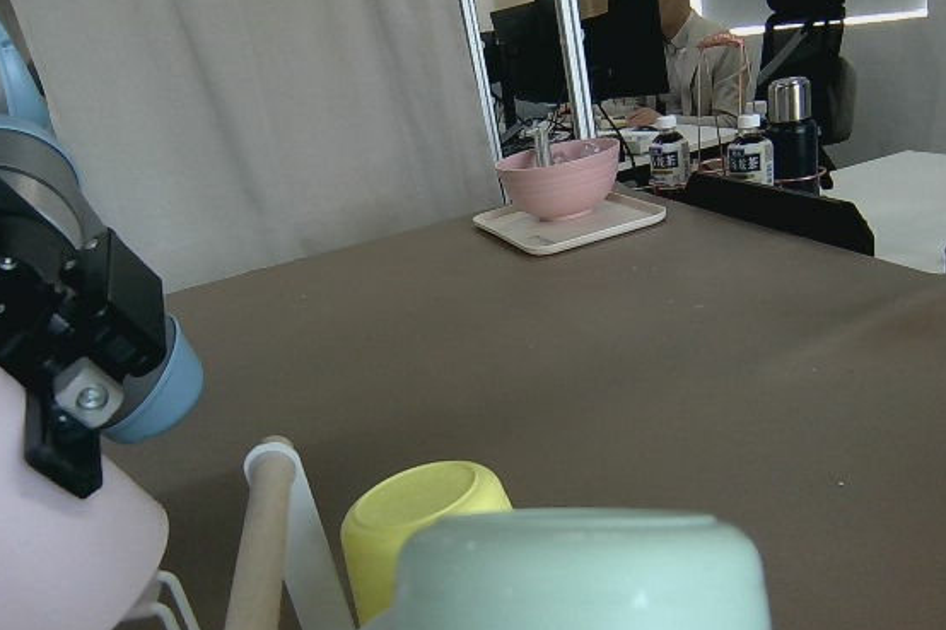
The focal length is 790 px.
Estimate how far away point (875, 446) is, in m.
0.521
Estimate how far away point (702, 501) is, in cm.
50.3
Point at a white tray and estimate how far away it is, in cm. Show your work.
Pixel: (618, 215)
Opposite edges: (496, 234), (665, 212)
Apparent size = sqrt((665 - 496)**2 + (234 - 212)**2) = 170 px
Physical size ~ 25.9 cm
Distance = focal length * physical size / apparent size = 790 * 25.9 / 170 = 120.4 cm
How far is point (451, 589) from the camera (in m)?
0.104
